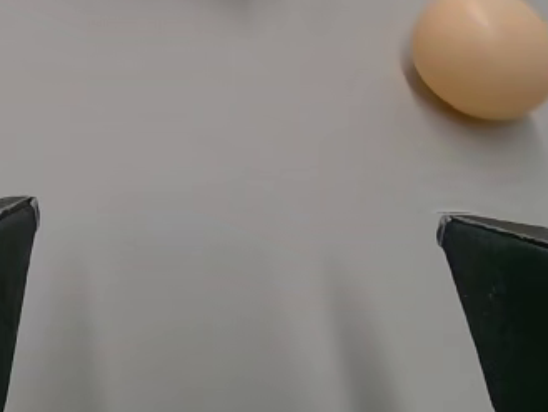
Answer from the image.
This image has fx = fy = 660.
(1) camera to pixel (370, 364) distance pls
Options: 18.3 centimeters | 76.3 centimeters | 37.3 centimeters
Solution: 18.3 centimeters
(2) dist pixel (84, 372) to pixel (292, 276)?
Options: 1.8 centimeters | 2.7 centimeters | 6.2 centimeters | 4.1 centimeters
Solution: 6.2 centimeters
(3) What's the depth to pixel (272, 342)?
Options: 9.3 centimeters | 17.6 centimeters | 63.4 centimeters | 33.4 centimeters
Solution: 17.6 centimeters
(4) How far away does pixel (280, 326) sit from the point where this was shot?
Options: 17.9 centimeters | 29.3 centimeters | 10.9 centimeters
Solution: 17.9 centimeters
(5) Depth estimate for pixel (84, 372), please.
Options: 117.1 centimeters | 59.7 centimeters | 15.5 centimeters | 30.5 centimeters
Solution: 15.5 centimeters
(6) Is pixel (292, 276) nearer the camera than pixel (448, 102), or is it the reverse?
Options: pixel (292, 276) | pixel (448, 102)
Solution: pixel (292, 276)
